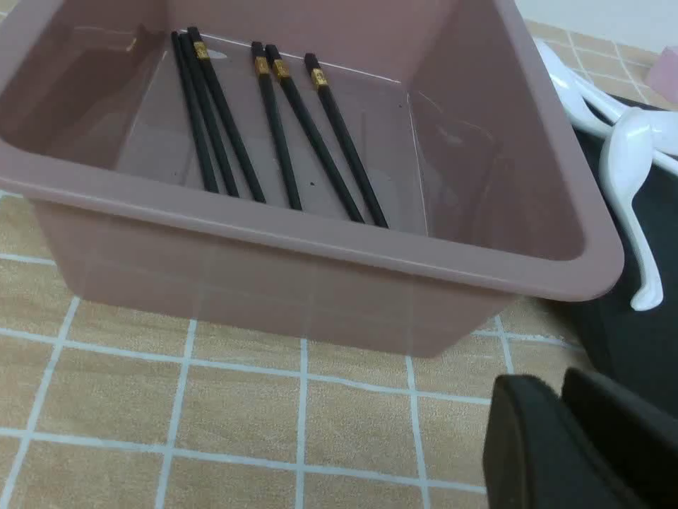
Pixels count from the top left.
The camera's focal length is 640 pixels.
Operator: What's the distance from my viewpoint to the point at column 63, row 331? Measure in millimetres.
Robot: about 246 mm
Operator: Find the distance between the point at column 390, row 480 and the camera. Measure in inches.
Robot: about 10 in
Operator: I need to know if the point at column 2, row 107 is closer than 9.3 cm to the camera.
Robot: no
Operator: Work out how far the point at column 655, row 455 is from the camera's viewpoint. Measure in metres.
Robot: about 0.09 m
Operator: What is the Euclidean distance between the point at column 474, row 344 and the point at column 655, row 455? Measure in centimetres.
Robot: about 21 cm
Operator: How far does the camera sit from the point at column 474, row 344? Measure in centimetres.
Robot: about 30 cm
